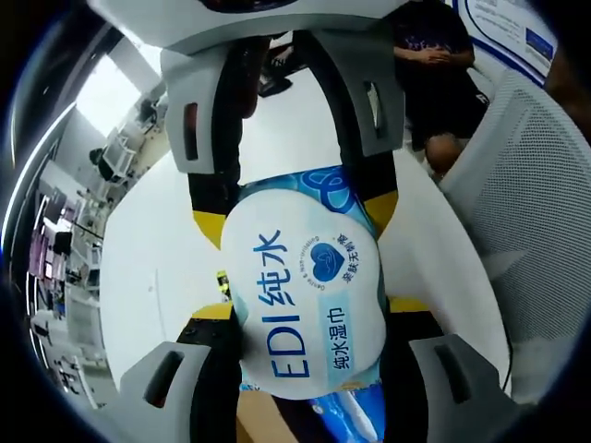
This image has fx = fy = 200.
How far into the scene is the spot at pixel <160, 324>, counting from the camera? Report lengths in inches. about 11 inches
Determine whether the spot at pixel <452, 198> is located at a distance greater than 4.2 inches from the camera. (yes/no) yes
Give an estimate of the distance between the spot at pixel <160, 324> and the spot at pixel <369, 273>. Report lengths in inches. about 17 inches
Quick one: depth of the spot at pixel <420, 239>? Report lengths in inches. about 9 inches
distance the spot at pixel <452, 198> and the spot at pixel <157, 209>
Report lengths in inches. about 26 inches
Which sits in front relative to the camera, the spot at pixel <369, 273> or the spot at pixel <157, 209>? the spot at pixel <369, 273>
